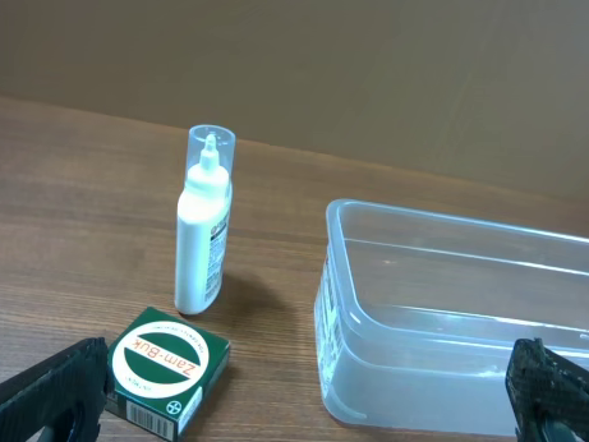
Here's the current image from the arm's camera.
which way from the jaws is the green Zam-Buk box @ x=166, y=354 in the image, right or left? left
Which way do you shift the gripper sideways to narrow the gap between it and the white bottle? left
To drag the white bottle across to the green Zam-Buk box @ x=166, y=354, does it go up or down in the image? down
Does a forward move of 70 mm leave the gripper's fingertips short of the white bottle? yes
